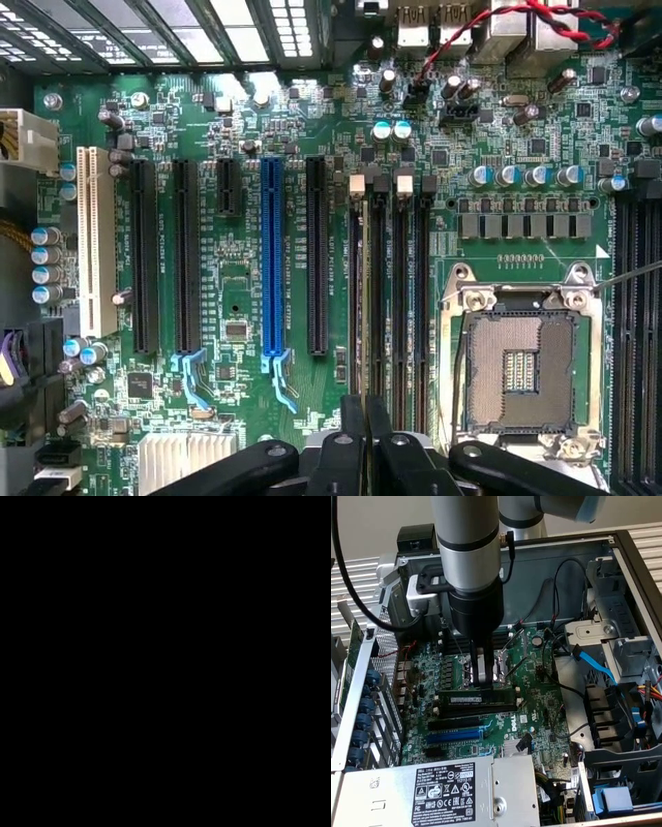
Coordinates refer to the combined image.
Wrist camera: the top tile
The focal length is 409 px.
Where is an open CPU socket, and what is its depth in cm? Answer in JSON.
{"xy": [517, 374], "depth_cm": 19.2}
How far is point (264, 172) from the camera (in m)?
0.186
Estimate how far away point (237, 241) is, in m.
0.195
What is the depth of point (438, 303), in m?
0.193
